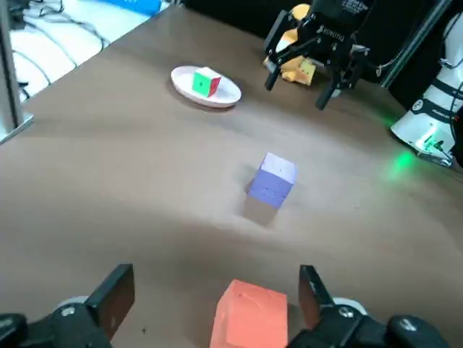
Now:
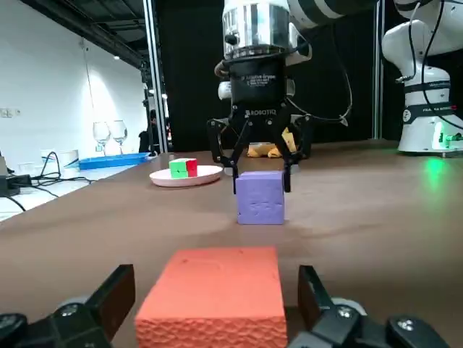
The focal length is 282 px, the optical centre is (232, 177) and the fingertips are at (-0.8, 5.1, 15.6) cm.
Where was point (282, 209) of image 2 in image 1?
[283, 200]
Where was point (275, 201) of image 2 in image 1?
[282, 194]
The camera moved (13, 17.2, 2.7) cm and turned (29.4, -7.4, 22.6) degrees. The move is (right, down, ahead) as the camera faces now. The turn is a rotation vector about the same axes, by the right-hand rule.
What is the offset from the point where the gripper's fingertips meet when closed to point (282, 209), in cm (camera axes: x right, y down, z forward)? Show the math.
Match in image 1: (283, 200)
Lens distortion: small
Without the rotation = (283, 200) rotated by (-29.4, 7.4, -22.6) degrees = (373, 330)
Shift in y = 330 − 209 = 121 px
Pixels from centre = 330 − 177 = 153 px
Depth = (focal length × move down − pixels from centre × move ahead) / shift = (282 × 17.2 − 153 × 2.7) / 121 = (4850.4 − 413.1) / 121 = 4437.3 / 121 = 36.7 cm
Right of the camera = (x − centre x) × depth / focal length = (282 − 232) × 36.7 / 282 = 6.5 cm
Down from the camera = (y − centre y) × depth / focal length = (209 − 177) × 36.7 / 282 = 4.2 cm
From the fingertips = (right, down, depth) − fingertips = (6.5, 4.2, 36.7) − (-0.8, 5.1, 15.6) = (7.3, -0.9, 21.1) cm
Between the fingers? no
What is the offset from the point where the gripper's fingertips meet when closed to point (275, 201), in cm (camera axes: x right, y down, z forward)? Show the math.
Match in image 1: (282, 194)
Lens distortion: small
Without the rotation = (282, 194) rotated by (-29.4, 7.4, -22.6) degrees = (368, 323)
Shift in y = 323 − 201 = 122 px
Pixels from centre = 323 − 177 = 146 px
Depth = (focal length × move down − pixels from centre × move ahead) / shift = (282 × 17.2 − 146 × 2.7) / 122 = (4850.4 − 394.2) / 122 = 4456.2 / 122 = 36.5 cm
Right of the camera = (x − centre x) × depth / focal length = (275 − 232) × 36.5 / 282 = 5.6 cm
Down from the camera = (y − centre y) × depth / focal length = (201 − 177) × 36.5 / 282 = 3.1 cm
From the fingertips = (right, down, depth) − fingertips = (5.6, 3.1, 36.5) − (-0.8, 5.1, 15.6) = (6.4, -2.0, 20.9) cm
Between the fingers? no
